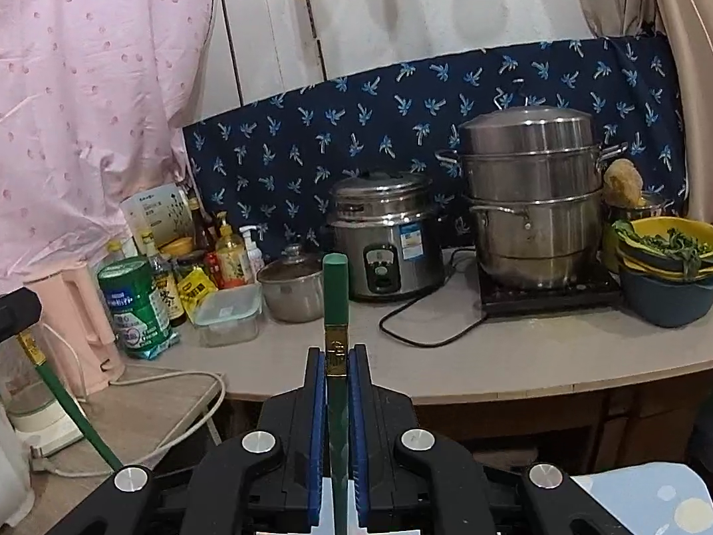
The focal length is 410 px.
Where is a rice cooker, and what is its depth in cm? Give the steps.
Position in the image: (384, 216)
Edge pixels: (336, 248), (437, 222)
Size in pixels = √((437 - 336)² + (248 - 222)²) = 104 px
Physical size ≈ 22.7 cm
Depth = focal length · physical size / size in pixels = 410 · 22.7 / 104 = 89.5 cm
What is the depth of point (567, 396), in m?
0.62
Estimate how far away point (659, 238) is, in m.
0.57
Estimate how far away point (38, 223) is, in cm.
70.0
